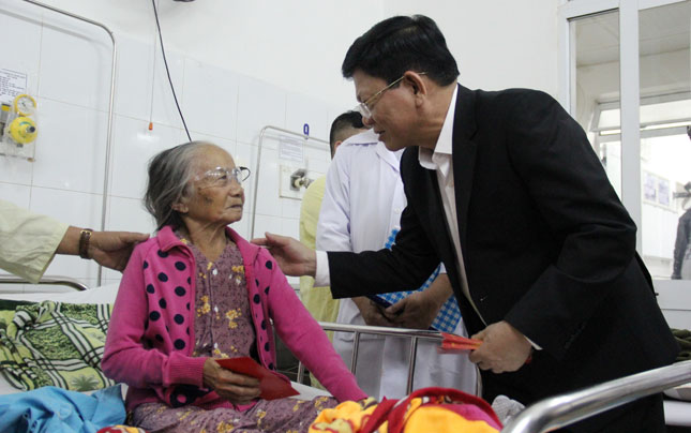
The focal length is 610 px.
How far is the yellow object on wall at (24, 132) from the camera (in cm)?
284.8
